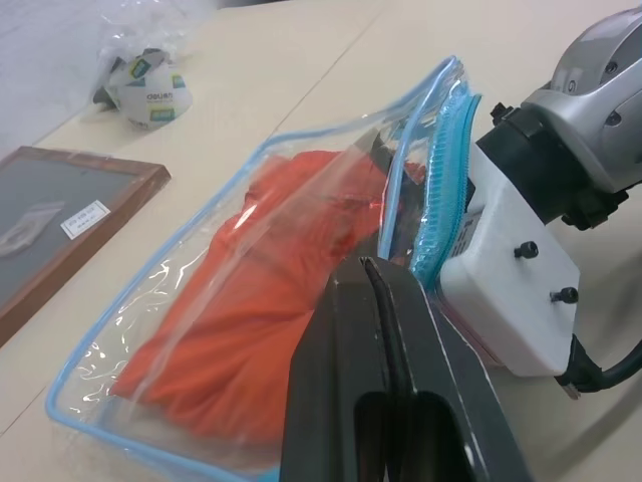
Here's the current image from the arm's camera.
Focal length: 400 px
| spatial distance the surface at (69, 86) to the surface at (89, 238) | 0.348 m |
| straight-line distance the surface at (478, 257) to the surface at (619, 403) | 0.126 m |
| the surface at (175, 166) depth estimate | 0.425 m |
| depth reading for the surface at (69, 86) | 0.566 m |
| the surface at (394, 285) camera distance | 0.074 m |
| camera-to-surface at (79, 101) distance | 0.579 m |
| the surface at (79, 101) → the surface at (175, 166) length | 0.280 m |
| front-most of the surface at (478, 257), the surface at (89, 238) | The surface at (478, 257) |
